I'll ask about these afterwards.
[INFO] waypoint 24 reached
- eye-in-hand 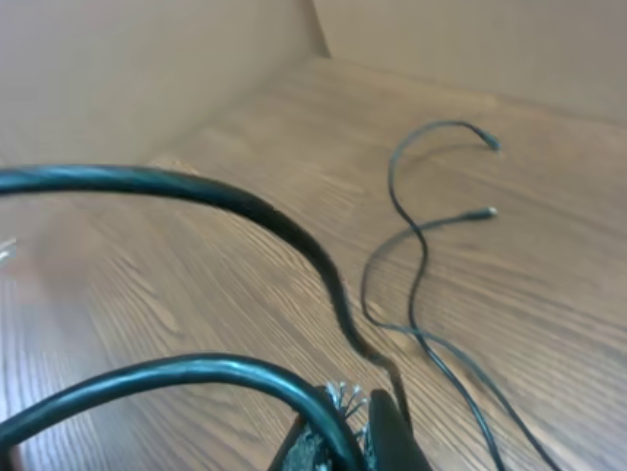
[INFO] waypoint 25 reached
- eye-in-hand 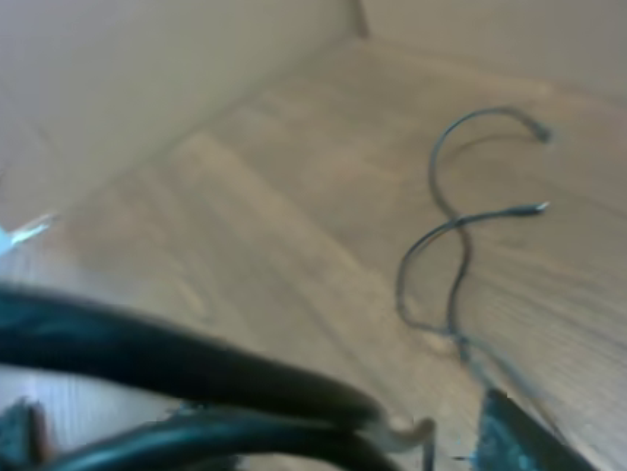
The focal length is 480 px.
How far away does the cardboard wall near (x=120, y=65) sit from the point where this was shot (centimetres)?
81.9 cm
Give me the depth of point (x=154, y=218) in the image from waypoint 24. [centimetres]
77.2 cm
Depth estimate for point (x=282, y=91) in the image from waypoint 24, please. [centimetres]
95.7 cm
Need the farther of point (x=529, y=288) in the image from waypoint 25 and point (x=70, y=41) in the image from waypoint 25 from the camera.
Point (x=70, y=41) in the image from waypoint 25
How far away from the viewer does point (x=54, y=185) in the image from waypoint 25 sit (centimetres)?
84.9 cm
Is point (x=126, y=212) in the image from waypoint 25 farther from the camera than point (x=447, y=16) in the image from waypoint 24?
Yes
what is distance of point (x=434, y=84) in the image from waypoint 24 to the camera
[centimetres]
77.0 cm
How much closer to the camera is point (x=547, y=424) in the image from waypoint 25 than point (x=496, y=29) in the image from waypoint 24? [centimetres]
28.7 cm
